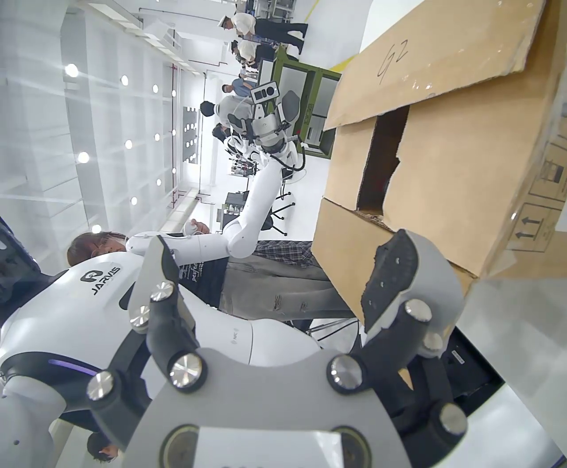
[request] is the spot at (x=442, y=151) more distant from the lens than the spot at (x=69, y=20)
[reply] No
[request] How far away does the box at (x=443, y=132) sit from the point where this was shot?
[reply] About 163 millimeters from the camera.
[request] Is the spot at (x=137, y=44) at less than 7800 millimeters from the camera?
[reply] Yes
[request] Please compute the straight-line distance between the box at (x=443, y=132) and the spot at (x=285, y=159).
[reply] About 435 millimeters apart.
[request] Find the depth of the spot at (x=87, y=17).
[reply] Maybe 3313 millimeters.
